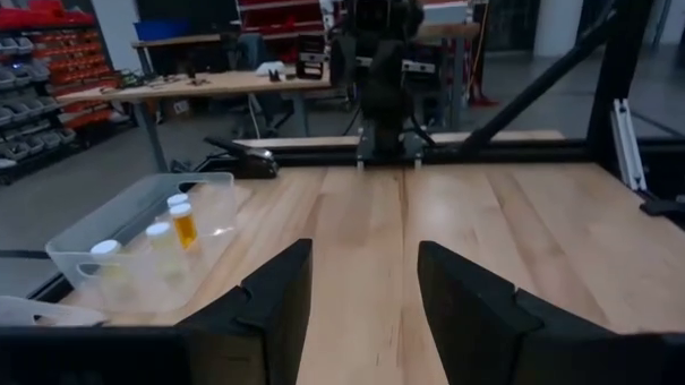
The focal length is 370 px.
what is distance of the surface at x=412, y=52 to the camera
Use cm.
~47.1 cm
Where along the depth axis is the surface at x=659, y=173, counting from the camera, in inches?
~24.6 in
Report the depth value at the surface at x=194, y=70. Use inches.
~114.3 in
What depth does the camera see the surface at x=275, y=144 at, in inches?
~33.2 in
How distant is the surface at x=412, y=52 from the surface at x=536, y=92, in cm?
~27.2 cm
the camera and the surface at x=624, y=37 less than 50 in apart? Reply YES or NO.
YES
